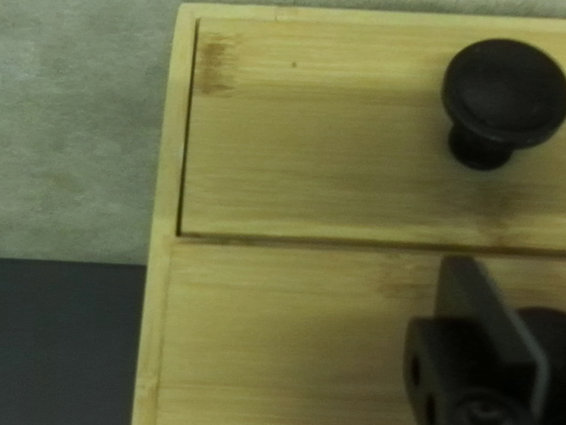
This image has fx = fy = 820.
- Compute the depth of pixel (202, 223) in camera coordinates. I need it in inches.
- 7.9 in
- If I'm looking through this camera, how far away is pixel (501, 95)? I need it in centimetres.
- 19.9 cm
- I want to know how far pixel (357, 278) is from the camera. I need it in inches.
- 7.7 in
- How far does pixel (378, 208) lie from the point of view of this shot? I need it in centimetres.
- 20.6 cm
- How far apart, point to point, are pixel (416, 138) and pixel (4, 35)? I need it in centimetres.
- 13.6 cm
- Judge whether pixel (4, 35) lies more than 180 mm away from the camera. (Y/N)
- Y
